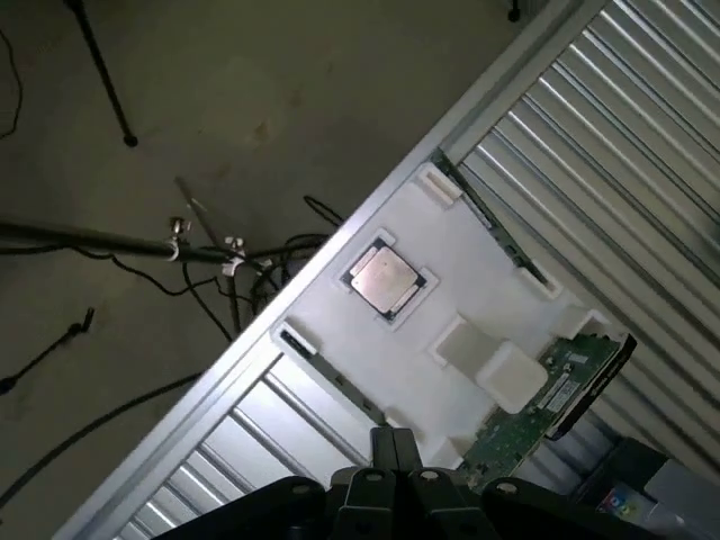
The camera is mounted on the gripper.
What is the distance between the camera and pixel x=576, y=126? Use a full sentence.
In camera coordinates, pixel x=576, y=126 has a depth of 0.377 meters.

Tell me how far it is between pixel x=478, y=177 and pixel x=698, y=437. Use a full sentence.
The segment joining pixel x=478, y=177 and pixel x=698, y=437 has a length of 0.291 meters.

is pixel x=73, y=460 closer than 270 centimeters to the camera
yes

